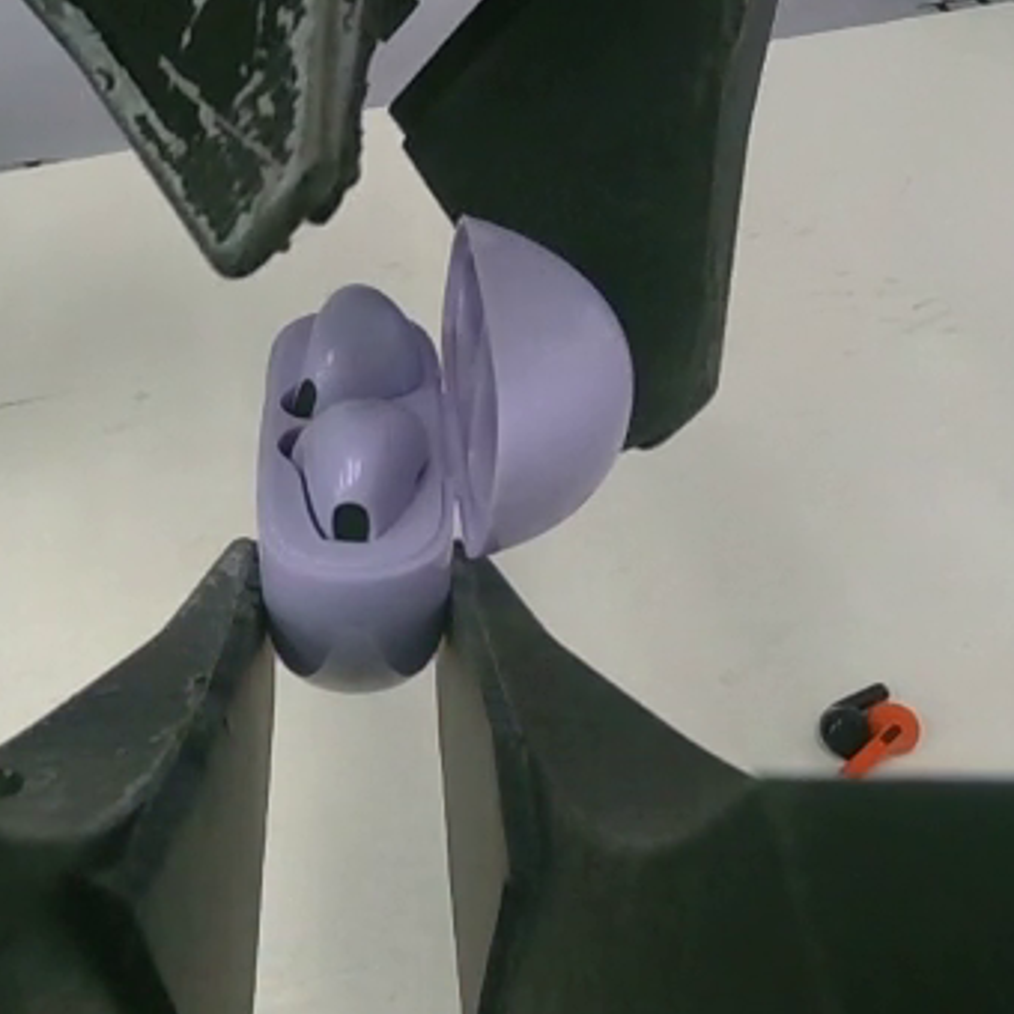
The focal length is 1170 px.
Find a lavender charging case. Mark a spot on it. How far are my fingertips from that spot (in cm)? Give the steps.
Where the fingertips would meet: at (360, 566), depth: about 14.9 cm
Lavender charging case: at (404, 448), depth: about 11.7 cm
Forward = object depth - fingertip depth = 11.7 - 14.9 = -3.2 cm
Right of the fingertips: about 0.5 cm
Down from the fingertips: about -1.6 cm
Straight-line distance = sqrt(forward^2 + right^2 + down^2) = sqrt((-3.2)^2 + 0.5^2 + (-1.6)^2) = 3.6 cm
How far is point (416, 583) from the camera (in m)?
0.11
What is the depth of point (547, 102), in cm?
15.9
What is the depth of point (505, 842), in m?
0.08
